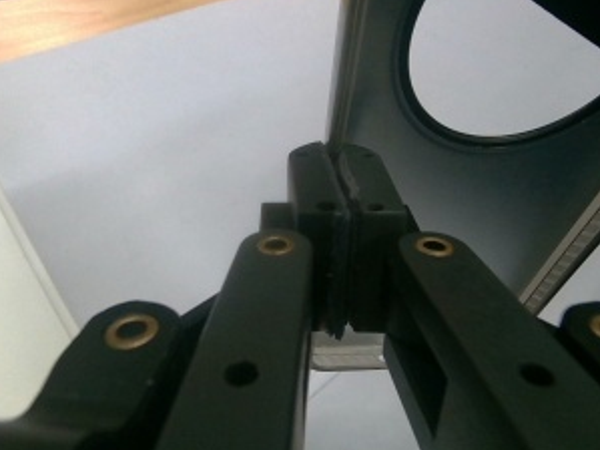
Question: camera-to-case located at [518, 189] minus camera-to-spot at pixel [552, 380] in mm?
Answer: Approximately 93 millimetres.

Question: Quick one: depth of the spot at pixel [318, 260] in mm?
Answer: Approximately 88 millimetres.

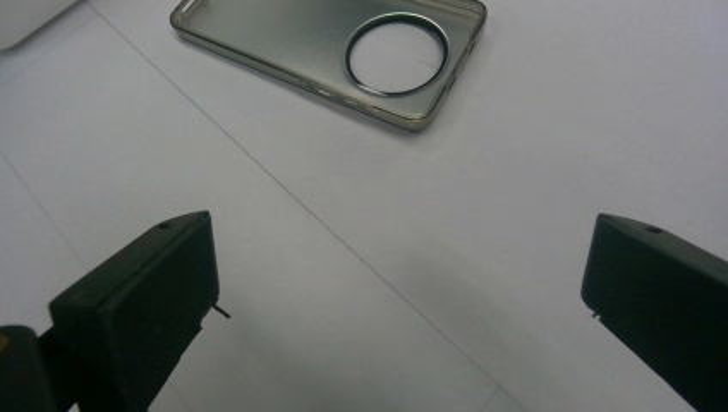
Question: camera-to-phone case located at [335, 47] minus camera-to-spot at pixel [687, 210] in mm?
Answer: Approximately 48 millimetres.

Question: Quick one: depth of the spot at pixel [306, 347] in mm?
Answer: Approximately 155 millimetres.

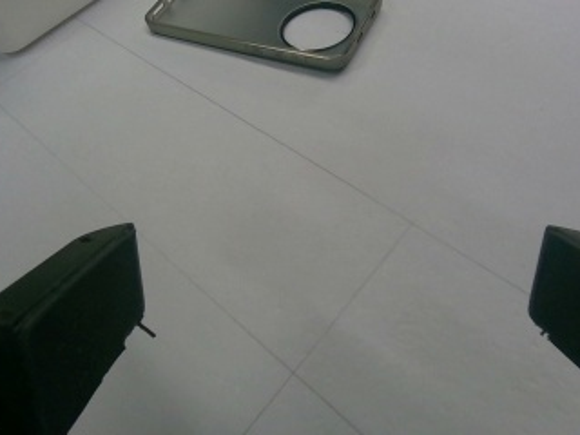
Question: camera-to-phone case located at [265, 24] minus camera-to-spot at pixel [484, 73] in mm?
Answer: Approximately 50 millimetres.

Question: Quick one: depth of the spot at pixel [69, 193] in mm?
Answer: Approximately 241 millimetres.

